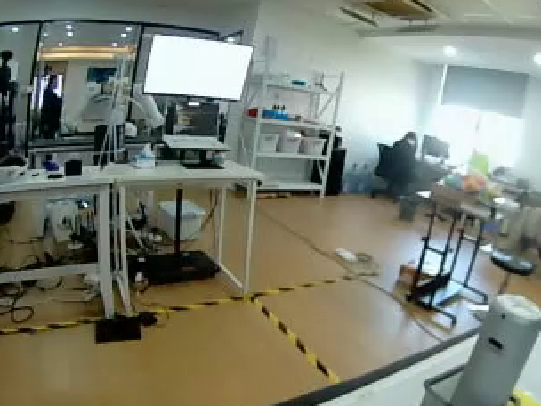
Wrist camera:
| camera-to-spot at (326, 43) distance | 4.9 m |
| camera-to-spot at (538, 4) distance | 2.4 m |
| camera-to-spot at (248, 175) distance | 2.0 m |
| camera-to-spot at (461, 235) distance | 2.6 m |
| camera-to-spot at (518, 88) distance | 4.2 m |
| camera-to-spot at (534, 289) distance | 2.7 m |
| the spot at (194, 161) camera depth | 2.2 m |
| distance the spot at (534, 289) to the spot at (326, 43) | 4.1 m |
